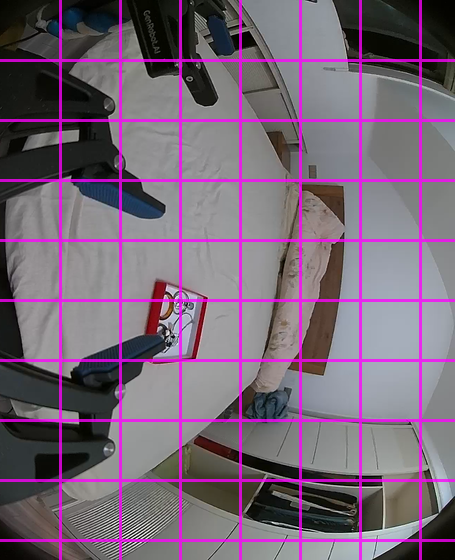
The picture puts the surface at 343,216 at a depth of 1.73 metres.
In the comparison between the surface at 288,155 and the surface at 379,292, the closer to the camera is the surface at 379,292.
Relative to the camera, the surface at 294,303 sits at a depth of 1.51 metres.
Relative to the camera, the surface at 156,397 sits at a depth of 0.55 metres.
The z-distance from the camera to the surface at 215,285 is 0.79 metres.
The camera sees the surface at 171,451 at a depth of 0.62 metres.
